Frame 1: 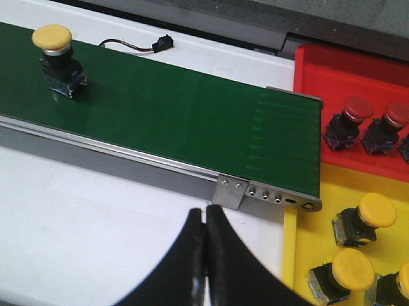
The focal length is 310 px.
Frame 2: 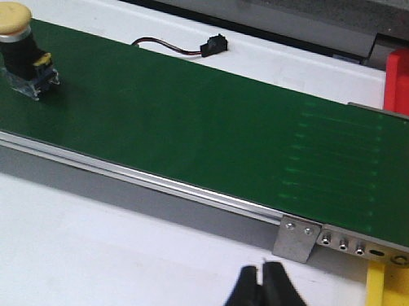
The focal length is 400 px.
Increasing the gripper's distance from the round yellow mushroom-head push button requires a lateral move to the right.
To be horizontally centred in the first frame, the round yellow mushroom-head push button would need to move left.
